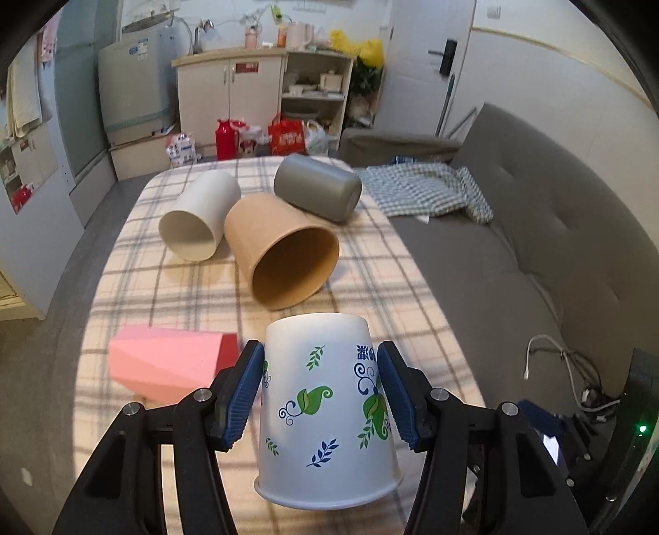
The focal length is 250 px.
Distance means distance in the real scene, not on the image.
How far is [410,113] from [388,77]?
48.0 centimetres

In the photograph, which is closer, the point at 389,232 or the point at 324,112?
the point at 389,232

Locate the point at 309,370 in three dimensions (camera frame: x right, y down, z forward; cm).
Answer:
(-0.4, 3.3, 9.0)

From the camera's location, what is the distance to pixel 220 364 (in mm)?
140

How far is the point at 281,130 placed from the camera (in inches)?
56.56

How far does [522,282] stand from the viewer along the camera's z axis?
24.08 inches

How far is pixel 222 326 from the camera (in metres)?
0.218

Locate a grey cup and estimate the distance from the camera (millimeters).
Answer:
(316,187), 295 millimeters

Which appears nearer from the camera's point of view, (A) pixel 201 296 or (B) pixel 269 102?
(A) pixel 201 296

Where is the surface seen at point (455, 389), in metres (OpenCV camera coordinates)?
(0.128, 0.101, 0.198)

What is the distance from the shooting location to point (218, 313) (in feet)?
0.742

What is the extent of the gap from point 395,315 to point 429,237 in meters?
0.523

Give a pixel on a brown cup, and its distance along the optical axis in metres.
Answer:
(283, 251), 0.277 metres

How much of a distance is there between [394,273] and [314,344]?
0.695 ft

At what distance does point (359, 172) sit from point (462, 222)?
16.06 inches

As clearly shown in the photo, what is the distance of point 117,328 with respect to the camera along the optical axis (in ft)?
0.631

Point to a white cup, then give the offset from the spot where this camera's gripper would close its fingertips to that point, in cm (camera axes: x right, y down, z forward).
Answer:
(198, 213), offset (-11.6, -10.1, 8.8)

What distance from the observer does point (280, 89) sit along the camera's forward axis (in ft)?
4.289

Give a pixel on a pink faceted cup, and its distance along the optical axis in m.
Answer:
[165,362], 0.131 m

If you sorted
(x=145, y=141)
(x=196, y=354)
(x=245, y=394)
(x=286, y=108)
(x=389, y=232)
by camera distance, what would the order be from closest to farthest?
(x=245, y=394)
(x=196, y=354)
(x=389, y=232)
(x=145, y=141)
(x=286, y=108)

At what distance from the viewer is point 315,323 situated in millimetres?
101
